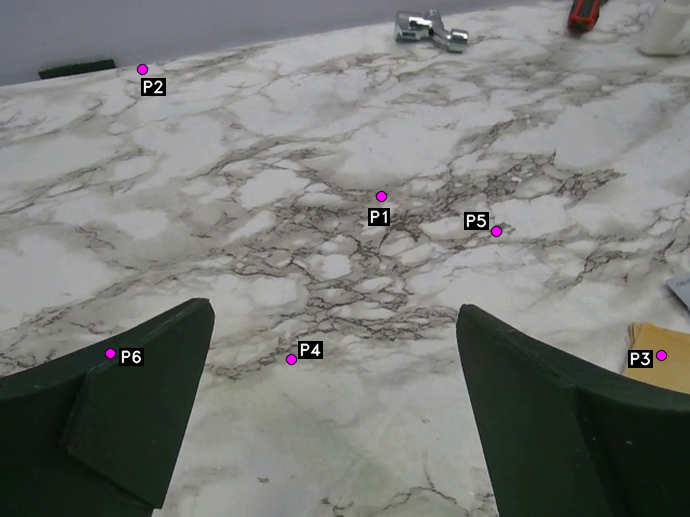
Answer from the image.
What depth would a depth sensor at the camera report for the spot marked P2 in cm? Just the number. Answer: 46.8
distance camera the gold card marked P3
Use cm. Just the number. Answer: 24.4
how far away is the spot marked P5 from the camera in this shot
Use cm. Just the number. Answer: 31.3
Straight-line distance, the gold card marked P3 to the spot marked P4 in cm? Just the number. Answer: 21.7
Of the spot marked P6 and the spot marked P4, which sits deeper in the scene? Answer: spot marked P4
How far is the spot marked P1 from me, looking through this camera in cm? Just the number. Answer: 33.7
